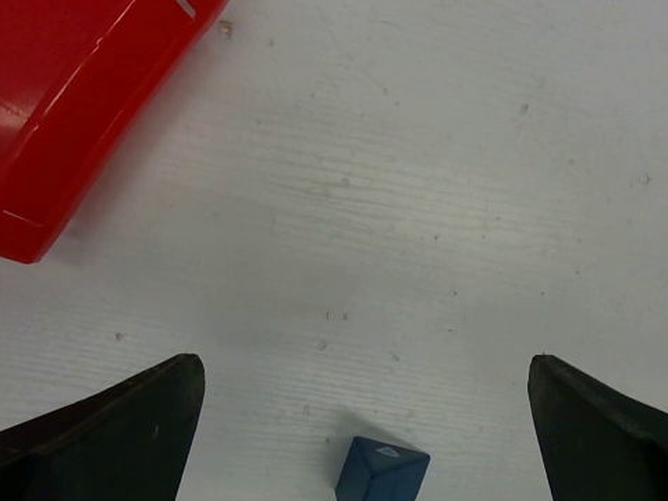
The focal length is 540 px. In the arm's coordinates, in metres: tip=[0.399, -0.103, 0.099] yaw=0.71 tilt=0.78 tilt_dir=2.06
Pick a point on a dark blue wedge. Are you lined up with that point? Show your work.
Dark blue wedge: pixel (382, 484)
Where the gripper would land, going straight down: (323, 340)
Offset right in the picture ≈ 0.021 m
Offset up in the picture ≈ -0.057 m
Picture right, in the arm's axes = (cos(yaw), sin(yaw)) = (cos(0.71), sin(0.71)) = (0.758, 0.652)
Picture up, in the arm's axes = (-sin(yaw), cos(yaw)) = (-0.652, 0.758)
Move = offset right × picture right + offset up × picture up = 0.021 × (0.758, 0.652) + (-0.057) × (-0.652, 0.758) = (0.053, -0.030) m
Goal = tip + move = (0.399, -0.103) + (0.053, -0.030) = (0.452, -0.133) m
Distance to move = √(0.053² + (-0.030)²) = 0.061 m
Lined up (within 0.02 m)? 0.061 ≥ 0.02, so no
